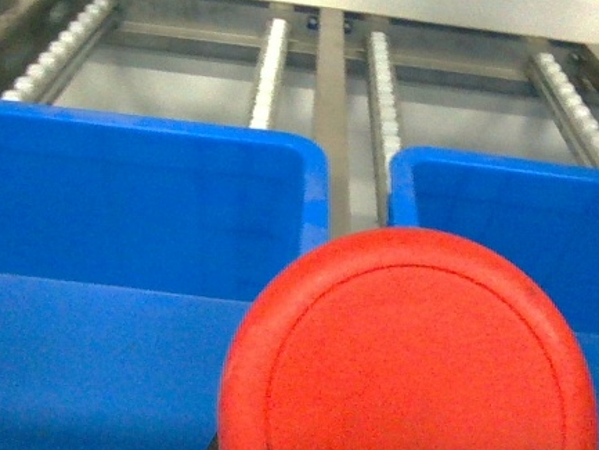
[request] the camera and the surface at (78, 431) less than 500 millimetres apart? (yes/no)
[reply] Yes
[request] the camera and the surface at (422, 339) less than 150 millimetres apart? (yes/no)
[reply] Yes
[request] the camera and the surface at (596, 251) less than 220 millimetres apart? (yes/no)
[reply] No
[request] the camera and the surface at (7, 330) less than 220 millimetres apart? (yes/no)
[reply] No
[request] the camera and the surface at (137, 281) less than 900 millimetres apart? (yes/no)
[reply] Yes
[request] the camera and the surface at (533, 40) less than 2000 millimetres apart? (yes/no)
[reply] Yes
